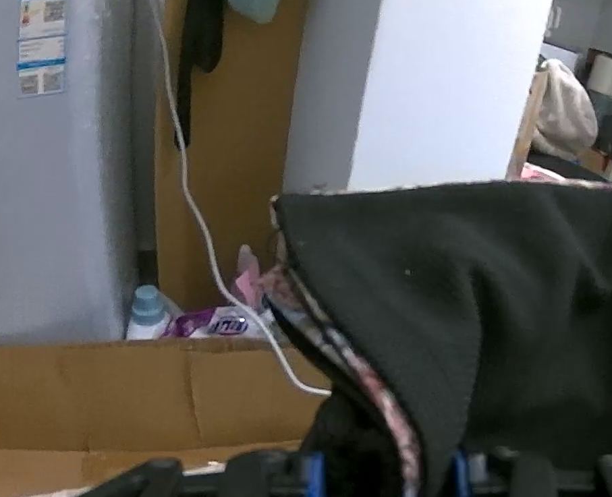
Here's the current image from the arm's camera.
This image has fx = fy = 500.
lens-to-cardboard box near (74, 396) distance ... 74 centimeters
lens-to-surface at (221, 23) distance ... 79 centimeters
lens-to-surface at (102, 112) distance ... 67 centimeters
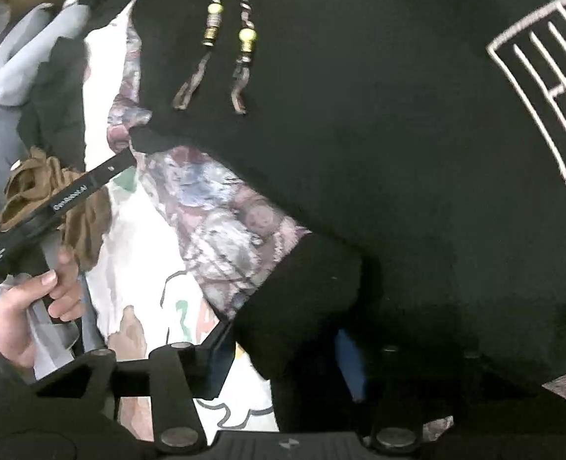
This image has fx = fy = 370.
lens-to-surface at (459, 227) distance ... 13 centimeters
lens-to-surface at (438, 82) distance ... 14 centimeters
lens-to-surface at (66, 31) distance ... 51 centimeters
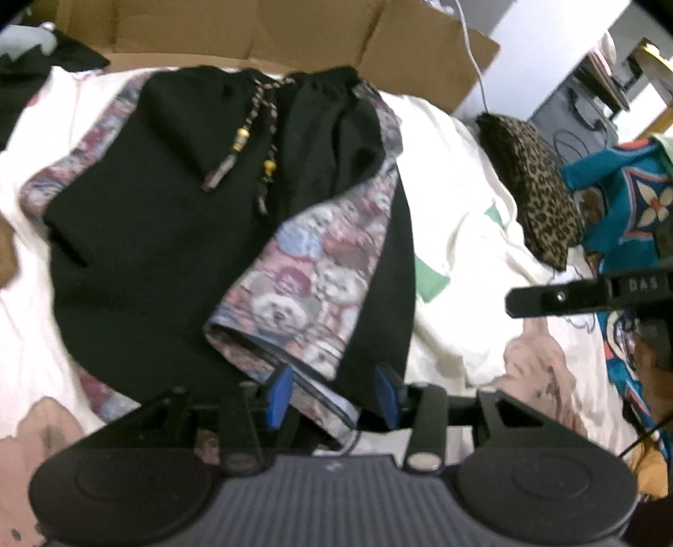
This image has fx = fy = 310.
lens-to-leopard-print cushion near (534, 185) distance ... 42 centimeters
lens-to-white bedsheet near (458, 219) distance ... 39 centimeters
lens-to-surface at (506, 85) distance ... 48 centimeters
